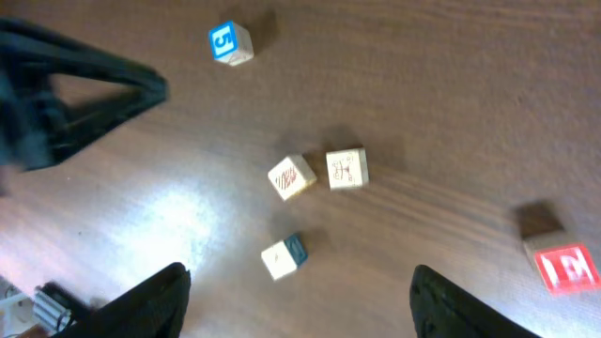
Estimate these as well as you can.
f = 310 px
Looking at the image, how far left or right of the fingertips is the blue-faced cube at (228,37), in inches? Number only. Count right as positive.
-2.8
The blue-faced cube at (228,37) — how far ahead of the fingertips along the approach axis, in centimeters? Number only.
25.4
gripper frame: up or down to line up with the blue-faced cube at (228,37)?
up
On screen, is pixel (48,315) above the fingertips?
no
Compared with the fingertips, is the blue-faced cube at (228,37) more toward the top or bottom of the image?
top
